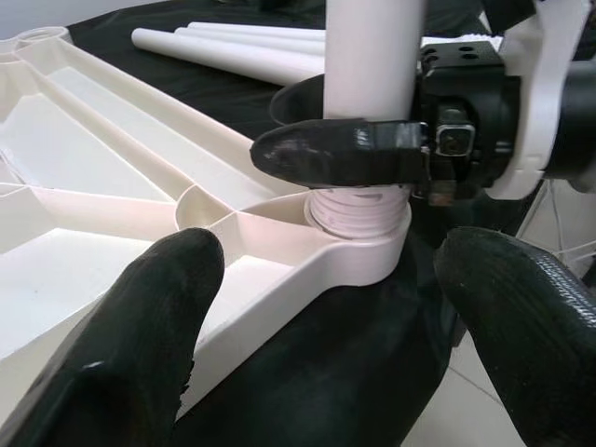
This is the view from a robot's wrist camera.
How far away from the viewer does the corner socket at (358, 237) sit? Round it.

about 18 cm

How far away from the viewer does the surface at (420, 383) sit? Round it.

about 18 cm

How far away from the viewer does the surface at (162, 320) sit? Round it.

about 7 cm

How far away from the viewer does the surface at (155, 37) sit? Round it.

about 44 cm

How far away from the viewer does the surface at (165, 421) sit? Round it.

about 7 cm

How far away from the viewer does the surface at (521, 277) sit? Round it.

about 7 cm

Pick the nearer of the surface at (205, 426) and the surface at (38, 96).

the surface at (205, 426)

